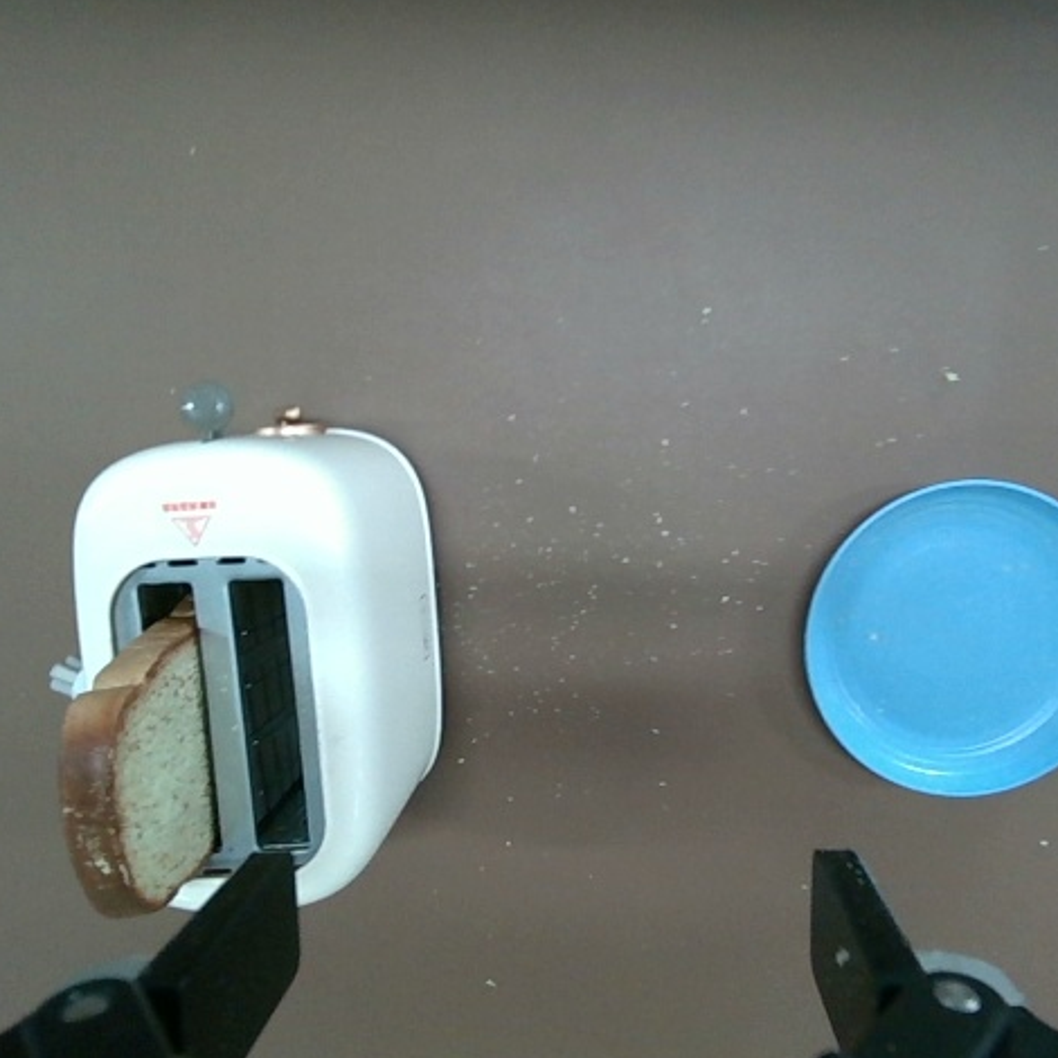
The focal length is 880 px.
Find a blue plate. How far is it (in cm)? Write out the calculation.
Location: (969, 624)
Opposite edges: (969, 480), (969, 795)
Size in pixels = 795 - 480 = 315 px
Actual size ≈ 19.8 cm
Depth = focal length · actual size / size in pixels = 880 · 19.8 / 315 = 55.3 cm
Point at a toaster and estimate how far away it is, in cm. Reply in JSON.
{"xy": [293, 527], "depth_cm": 38.1}
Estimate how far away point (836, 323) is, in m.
0.53
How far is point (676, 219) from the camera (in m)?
0.52
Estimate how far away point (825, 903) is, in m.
0.14
